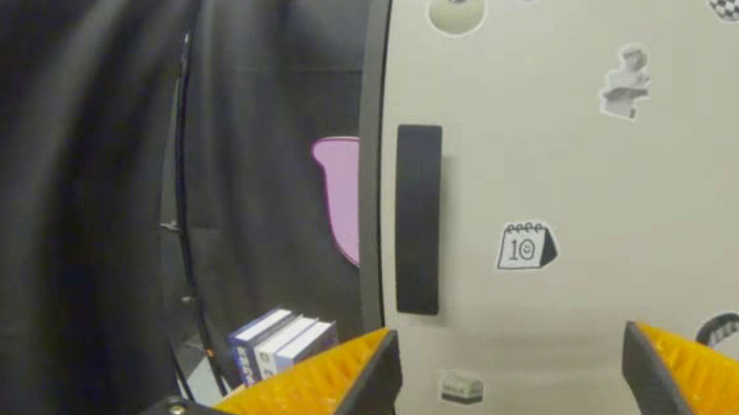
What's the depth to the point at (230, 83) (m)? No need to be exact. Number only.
0.83
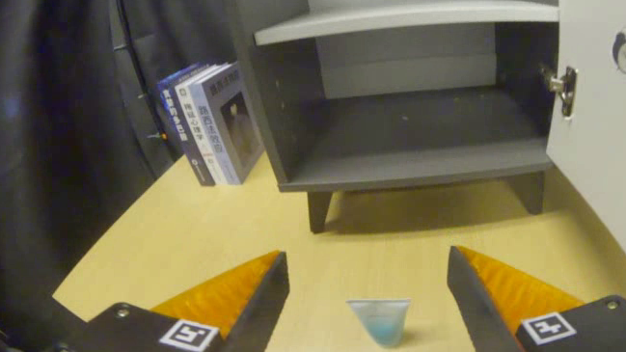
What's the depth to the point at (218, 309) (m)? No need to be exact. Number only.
0.10
